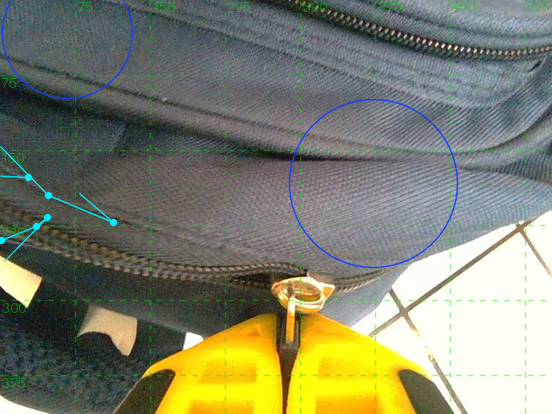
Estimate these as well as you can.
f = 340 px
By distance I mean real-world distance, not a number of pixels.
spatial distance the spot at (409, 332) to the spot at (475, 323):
4 cm
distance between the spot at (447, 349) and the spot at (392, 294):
4 cm
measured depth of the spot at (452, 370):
19 cm
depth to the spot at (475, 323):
20 cm
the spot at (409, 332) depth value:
19 cm
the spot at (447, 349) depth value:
19 cm
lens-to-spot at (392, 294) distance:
19 cm
